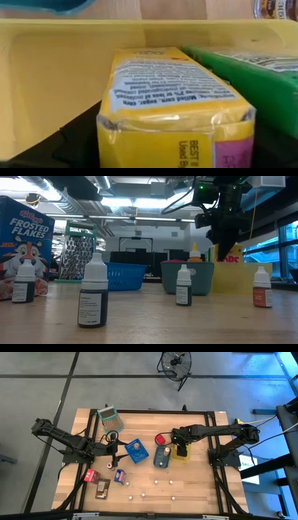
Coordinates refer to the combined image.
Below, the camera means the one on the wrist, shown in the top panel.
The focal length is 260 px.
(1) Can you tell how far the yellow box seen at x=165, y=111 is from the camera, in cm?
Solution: About 6.4 cm.
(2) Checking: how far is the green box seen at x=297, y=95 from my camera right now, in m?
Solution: Somewhere near 0.075 m.
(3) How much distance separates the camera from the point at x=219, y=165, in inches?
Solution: 2.6 in from the camera.
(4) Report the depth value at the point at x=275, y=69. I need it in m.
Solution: The point at x=275, y=69 sits about 0.092 m away.
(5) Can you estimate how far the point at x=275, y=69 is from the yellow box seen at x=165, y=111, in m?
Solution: They're about 0.051 m apart.
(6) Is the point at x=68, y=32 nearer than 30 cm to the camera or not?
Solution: Yes.
